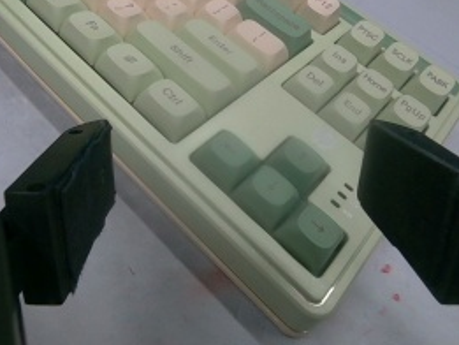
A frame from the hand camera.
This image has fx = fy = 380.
**Question:** Is the Ctrl key at (167, 106) too wide for the fingers, given they open to 9.4 millimetres? Yes or no?
**Answer:** Yes.

**Question:** where is the Ctrl key at (167, 106) relative to the keyboard at (183, 37) in camera left/right, up/down, forward/back terms?
**Answer:** Left 4 millimetres; down 32 millimetres; back 28 millimetres.

